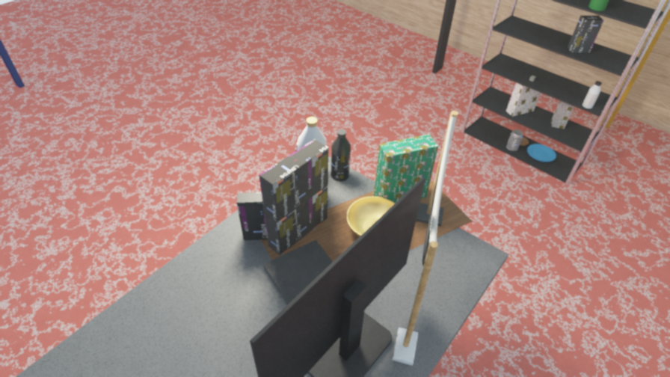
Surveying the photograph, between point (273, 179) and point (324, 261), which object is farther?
point (324, 261)

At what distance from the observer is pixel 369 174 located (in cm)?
268.6

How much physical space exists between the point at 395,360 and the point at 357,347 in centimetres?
9.8

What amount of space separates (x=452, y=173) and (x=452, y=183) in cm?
8.6

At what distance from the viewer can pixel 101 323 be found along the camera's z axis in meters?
1.19

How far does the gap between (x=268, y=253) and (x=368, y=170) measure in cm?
143.3

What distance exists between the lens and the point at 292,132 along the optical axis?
2.96 meters

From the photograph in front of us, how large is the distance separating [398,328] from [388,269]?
0.18 meters

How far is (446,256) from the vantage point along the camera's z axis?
4.518ft

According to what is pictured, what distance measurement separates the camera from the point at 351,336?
1.06 m

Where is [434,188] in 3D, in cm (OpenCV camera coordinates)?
(30.5, -0.1, 139.7)

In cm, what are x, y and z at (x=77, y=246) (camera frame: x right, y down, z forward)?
(-128.3, 28.9, 226.0)

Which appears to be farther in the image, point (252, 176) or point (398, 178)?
point (252, 176)

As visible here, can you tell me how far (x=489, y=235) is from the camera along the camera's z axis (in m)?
2.37

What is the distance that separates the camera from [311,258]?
133.3cm

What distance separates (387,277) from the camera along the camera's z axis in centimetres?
115.8

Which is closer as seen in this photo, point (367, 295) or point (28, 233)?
point (367, 295)
